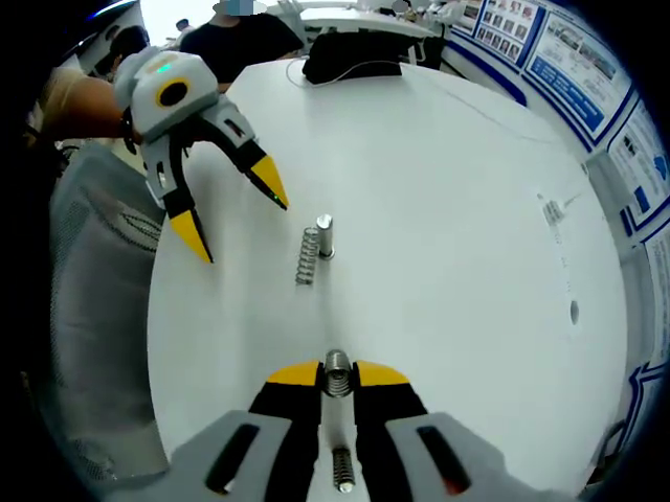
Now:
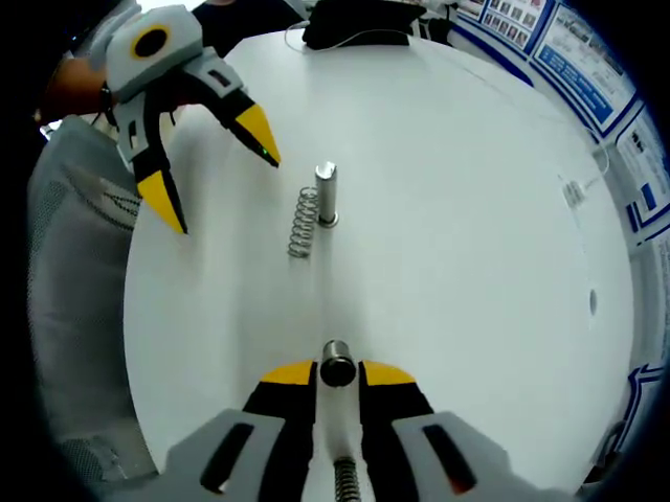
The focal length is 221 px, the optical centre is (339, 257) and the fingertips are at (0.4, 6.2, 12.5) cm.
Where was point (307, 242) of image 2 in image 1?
[311, 272]
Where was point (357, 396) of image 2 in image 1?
[352, 398]
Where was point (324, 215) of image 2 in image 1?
[323, 251]
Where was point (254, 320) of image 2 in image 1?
[267, 335]
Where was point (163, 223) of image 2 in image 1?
[191, 253]
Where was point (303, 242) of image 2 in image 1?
[307, 272]
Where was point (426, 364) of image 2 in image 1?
[420, 368]
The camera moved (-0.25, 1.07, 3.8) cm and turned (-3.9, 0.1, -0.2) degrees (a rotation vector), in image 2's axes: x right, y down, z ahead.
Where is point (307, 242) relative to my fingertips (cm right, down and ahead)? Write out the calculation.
Match in image 1: (311, 272)
Lens distortion: small
Without the rotation = (311, 272) rotated by (3.9, -0.1, 0.2) degrees = (311, 257)
Disparity in y = 257 - 242 = 15 px
Pixels from centre = 257 - 257 = 0 px
Depth = (focal length · move down - pixels from centre · move ahead) / disparity = (221 · 1.07 - 0 · 3.8) / 15 = (236.47 - 0) / 15 = 236.47 / 15 = 15.8 cm
Right of the camera = (x - centre x) · depth / focal length = (307 - 339) · 15.8 / 221 = -2.3 cm
Down from the camera = (y - centre y) · depth / focal length = (242 - 257) · 15.8 / 221 = -1.1 cm
From the fingertips = (right, down, depth) - fingertips = (-2.3, -1.1, 15.8) - (0.4, 6.2, 12.5) = (-2.7, -7.3, 3.3) cm
Would the fingertips close on that exact spot? no
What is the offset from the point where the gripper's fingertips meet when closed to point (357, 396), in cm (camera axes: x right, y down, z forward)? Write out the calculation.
Match in image 1: (352, 398)
Lens distortion: too large to triangulate
Estimated depth ≈ 13.1 cm
Right of the camera ≈ 1.3 cm
Down from the camera ≈ 9.7 cm
From the fingertips = (right, down, depth) - fingertips = (1.3, 9.7, 13.1) - (0.4, 6.2, 12.5) = (0.9, 3.5, 0.6) cm
Would the fingertips close on that exact spot? no
